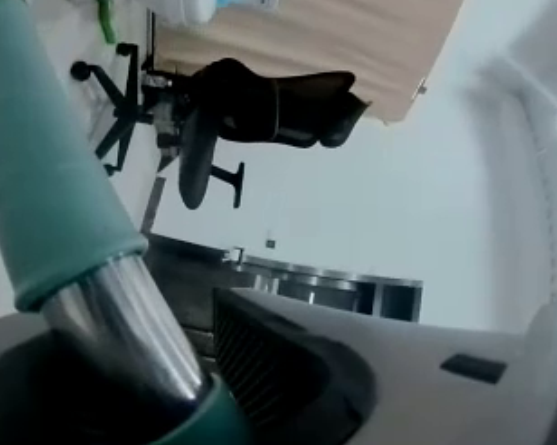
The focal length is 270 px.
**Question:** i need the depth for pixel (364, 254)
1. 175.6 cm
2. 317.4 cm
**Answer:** 2

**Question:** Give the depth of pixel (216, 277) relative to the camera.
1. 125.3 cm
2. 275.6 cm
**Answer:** 2

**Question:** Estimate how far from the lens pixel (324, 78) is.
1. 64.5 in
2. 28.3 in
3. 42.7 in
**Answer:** 3

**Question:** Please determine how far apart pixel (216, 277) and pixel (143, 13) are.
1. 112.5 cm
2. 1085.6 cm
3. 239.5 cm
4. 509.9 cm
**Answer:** 3

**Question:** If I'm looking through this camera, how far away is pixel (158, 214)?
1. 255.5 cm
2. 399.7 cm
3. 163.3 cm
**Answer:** 1

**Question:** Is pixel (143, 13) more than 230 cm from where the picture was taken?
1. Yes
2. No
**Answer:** 2

